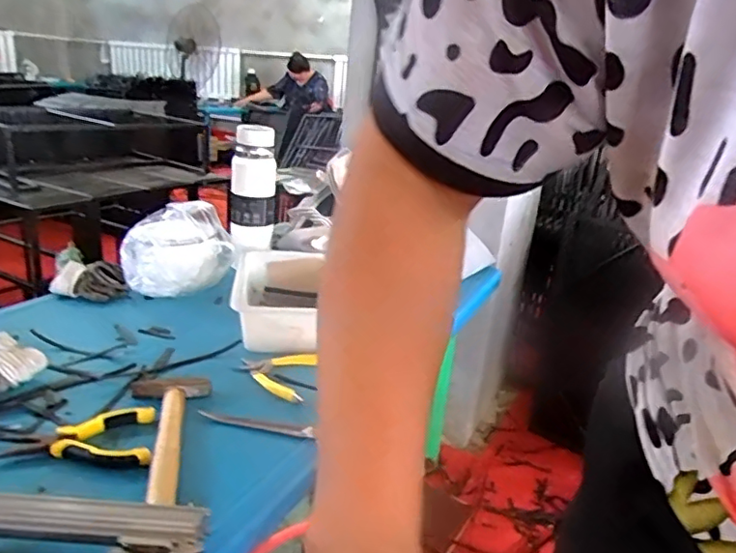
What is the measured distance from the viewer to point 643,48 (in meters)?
0.19

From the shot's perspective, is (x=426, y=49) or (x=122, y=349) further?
(x=122, y=349)

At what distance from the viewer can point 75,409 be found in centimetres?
65.7

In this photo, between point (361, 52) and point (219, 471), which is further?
point (361, 52)

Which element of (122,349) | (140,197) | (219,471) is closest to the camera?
(219,471)

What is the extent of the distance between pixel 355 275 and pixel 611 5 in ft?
0.52

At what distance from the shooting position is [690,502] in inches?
11.65

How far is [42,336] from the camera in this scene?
785 millimetres

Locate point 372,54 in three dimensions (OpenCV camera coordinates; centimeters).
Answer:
(1.0, -52.9, 137.6)

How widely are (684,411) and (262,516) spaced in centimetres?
38.7

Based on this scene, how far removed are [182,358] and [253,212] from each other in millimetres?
388

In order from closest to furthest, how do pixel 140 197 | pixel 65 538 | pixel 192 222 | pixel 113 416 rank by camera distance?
pixel 65 538, pixel 113 416, pixel 192 222, pixel 140 197

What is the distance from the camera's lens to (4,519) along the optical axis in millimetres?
456

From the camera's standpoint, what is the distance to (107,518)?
45.6cm

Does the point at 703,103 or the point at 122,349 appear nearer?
the point at 703,103

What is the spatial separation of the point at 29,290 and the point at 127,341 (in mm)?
1413

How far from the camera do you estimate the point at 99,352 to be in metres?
0.78

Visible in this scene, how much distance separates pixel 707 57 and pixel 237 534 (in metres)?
0.50

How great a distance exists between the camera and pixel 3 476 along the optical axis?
54.6 centimetres

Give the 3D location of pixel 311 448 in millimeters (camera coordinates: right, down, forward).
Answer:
(-62, 188, 634)

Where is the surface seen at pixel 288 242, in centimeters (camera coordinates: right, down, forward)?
(-15.5, -6.7, 112.2)

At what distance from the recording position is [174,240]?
99.7 cm

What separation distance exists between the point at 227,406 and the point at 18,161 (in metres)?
1.45
